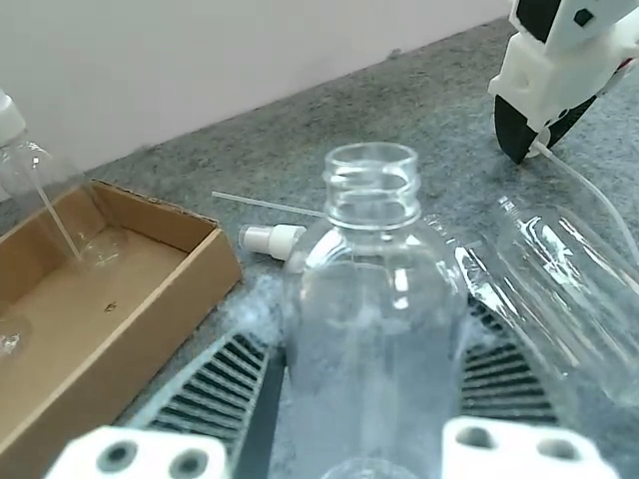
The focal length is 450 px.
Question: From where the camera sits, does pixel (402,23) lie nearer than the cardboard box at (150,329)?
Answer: No.

